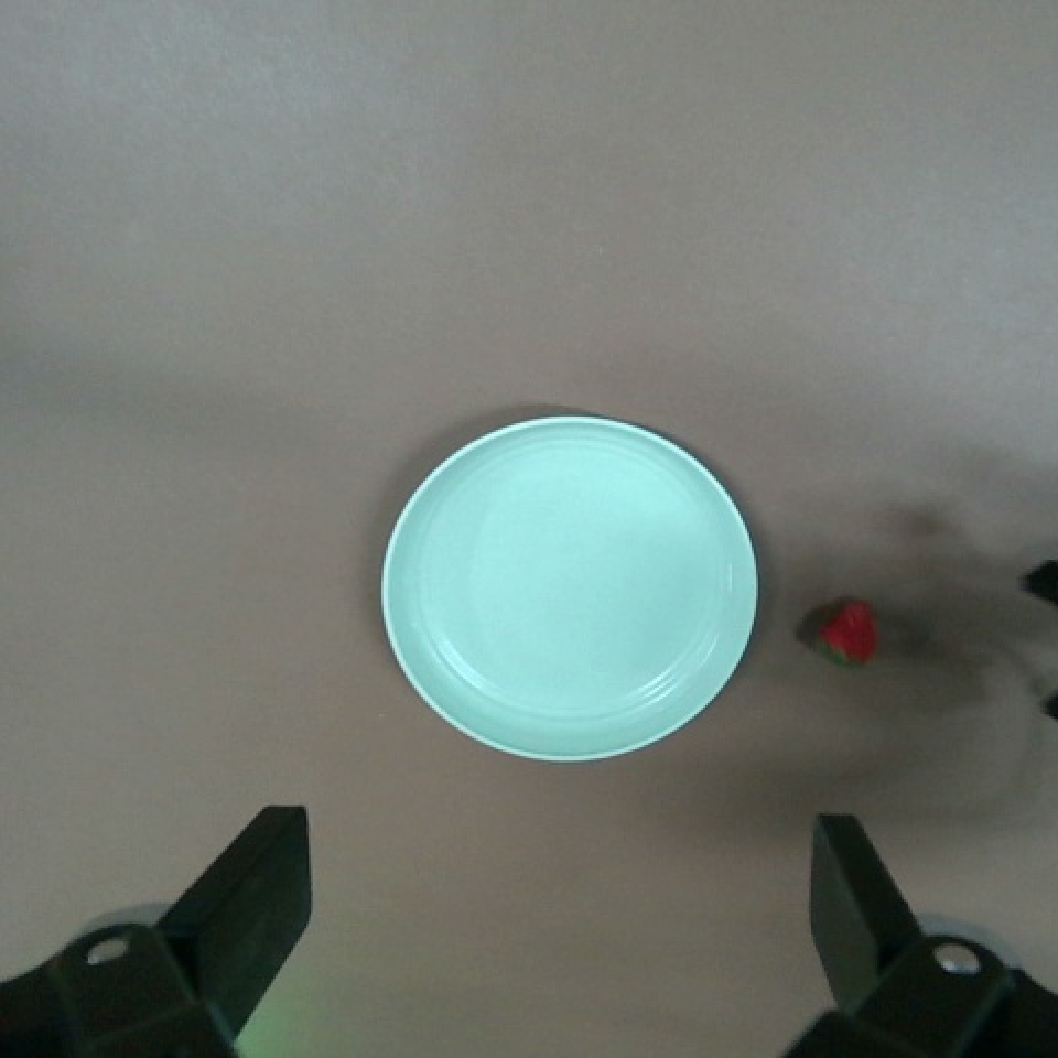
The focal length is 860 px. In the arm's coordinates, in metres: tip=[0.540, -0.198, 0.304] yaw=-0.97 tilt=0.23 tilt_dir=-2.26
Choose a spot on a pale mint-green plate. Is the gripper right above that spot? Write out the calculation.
Pale mint-green plate: pixel (571, 560)
Spot straight below the gripper: (556, 482)
Offset right in the picture ≈ 0.007 m
Offset up in the picture ≈ -0.045 m
Picture right, in the arm's axes = (cos(yaw), sin(yaw)) = (cos(-0.97), sin(-0.97)) = (0.565, -0.825)
Picture up, in the arm's axes = (-sin(yaw), cos(yaw)) = (0.825, 0.565)
Move = offset right * picture right + offset up * picture up = 0.007 * (0.565, -0.825) + (-0.045) * (0.825, 0.565) = (-0.033, -0.031) m
Target = tip + move = (0.540, -0.198) + (-0.033, -0.031) = (0.507, -0.229) m
Distance to move = sqrt((-0.033)^2 + (-0.031)^2) = 0.045 m
Lined up (within 0.02 m)? 0.045 >= 0.02, so no
